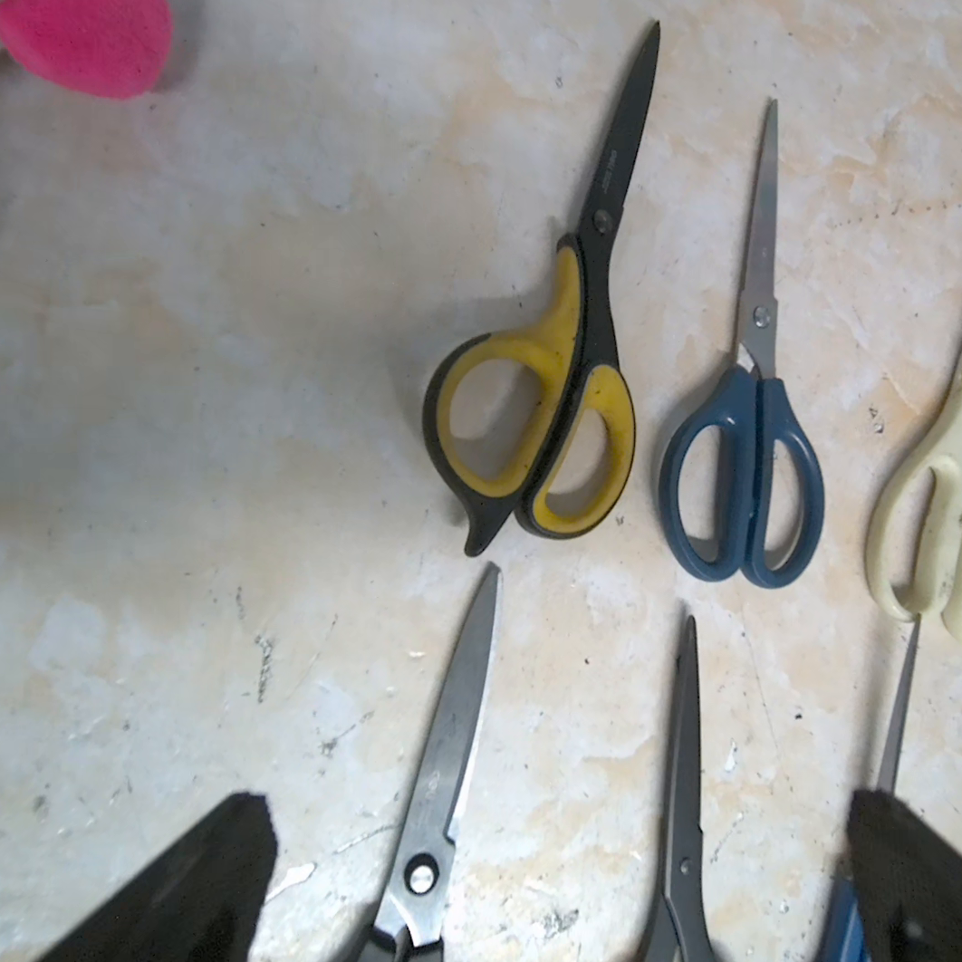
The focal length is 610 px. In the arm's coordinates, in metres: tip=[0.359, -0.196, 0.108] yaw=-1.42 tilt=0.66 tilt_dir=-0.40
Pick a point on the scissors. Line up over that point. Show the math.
Scissors: at (746, 408)
Where the gripper would land: (455, 688)
Gap right in the image ~ 0.097 m
Gap up in the image ~ 0.082 m
Image right, in the arm's axes = (cos(yaw), sin(yaw)) = (cos(-1.42), sin(-1.42)) = (0.150, -0.989)
Image up, in the arm's axes = (-sin(yaw), cos(yaw)) = (0.989, 0.150)
Move = gap right * image right + gap up * image up = 0.097 * (0.150, -0.989) + 0.082 * (0.989, 0.150) = (0.096, -0.084) m
Target = tip + move = (0.359, -0.196) + (0.096, -0.084) = (0.455, -0.280) m
Distance to move = sqrt(0.096**2 + (-0.084)**2) = 0.128 m
Lined up before moving (within 0.02 m)? 0.128 >= 0.02, so no
